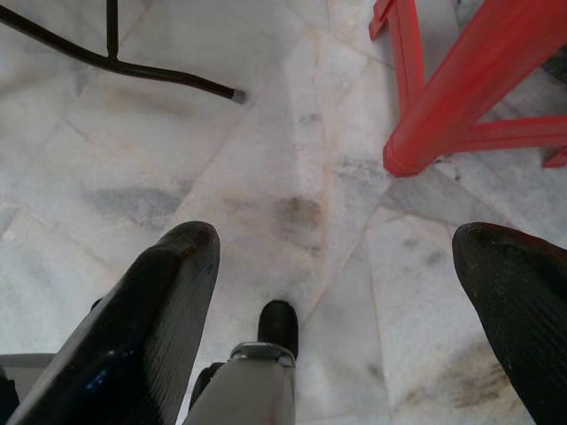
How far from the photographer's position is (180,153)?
0.71 m

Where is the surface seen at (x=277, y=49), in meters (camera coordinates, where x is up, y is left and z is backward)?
(0.337, 0.014, -0.745)

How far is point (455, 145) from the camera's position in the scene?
547 millimetres

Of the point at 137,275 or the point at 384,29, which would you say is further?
the point at 384,29

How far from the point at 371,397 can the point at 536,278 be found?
0.65 metres

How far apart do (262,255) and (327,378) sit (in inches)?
9.66

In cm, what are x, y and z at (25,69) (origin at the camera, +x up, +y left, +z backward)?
(30.9, 56.8, -78.1)

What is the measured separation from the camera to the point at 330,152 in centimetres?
69.7

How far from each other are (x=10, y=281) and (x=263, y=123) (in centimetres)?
58.1

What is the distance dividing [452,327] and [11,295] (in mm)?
825

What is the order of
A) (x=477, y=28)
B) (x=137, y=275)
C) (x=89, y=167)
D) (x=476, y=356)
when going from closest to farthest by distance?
(x=137, y=275)
(x=477, y=28)
(x=476, y=356)
(x=89, y=167)

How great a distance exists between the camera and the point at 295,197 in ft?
2.25

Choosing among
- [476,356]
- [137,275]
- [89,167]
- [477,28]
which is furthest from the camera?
[89,167]

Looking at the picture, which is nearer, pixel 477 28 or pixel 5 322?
pixel 477 28

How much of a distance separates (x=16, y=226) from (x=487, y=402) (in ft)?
3.08

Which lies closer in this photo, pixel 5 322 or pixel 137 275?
pixel 137 275

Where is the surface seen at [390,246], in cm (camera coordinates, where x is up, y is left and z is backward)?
(-6.7, -19.5, -66.0)

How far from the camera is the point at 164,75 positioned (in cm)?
62.8

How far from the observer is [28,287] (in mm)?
687

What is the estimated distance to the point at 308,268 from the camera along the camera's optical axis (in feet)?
2.17

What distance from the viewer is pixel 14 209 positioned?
718mm

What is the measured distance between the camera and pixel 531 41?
33.0 cm

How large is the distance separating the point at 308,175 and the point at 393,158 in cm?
16.0
